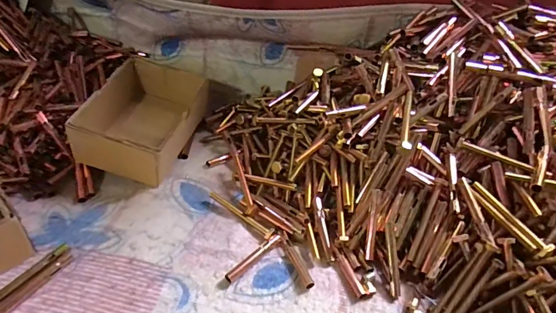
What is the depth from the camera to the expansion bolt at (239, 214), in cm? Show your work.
Opposite edges: (209, 196), (272, 234)
Real size parallel to the image plane ~ 9.8 cm
Size in the image = sqrt((272 - 209)**2 + (234 - 196)**2) = 74 px
Focal length ~ 390 px
Distance = focal length * real size / size in the image = 390 * 9.8 / 74 = 51.6 cm
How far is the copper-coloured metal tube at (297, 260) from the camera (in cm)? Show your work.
Opposite edges: (284, 237), (310, 288)
Real size parallel to the image plane ~ 6.9 cm
Size in the image = sqrt((310 - 284)**2 + (288 - 237)**2) = 57 px
Distance = focal length * real size / size in the image = 390 * 6.9 / 57 = 47.2 cm
